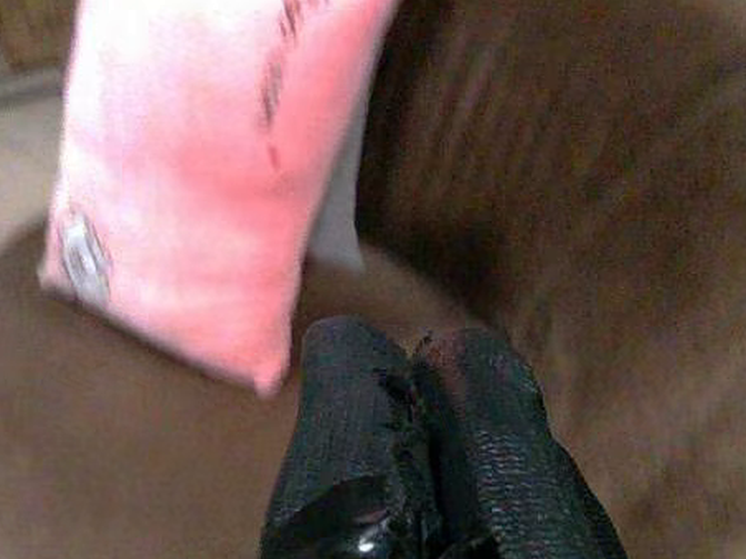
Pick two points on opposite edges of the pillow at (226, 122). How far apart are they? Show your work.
Real size ≈ 23.6 cm
Opposite edges: (69, 70), (334, 158)
Apparent size = √((334 − 69)² + (158 − 70)²) = 279 px
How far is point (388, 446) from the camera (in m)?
0.064
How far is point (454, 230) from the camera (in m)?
0.704
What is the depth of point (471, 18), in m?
0.660
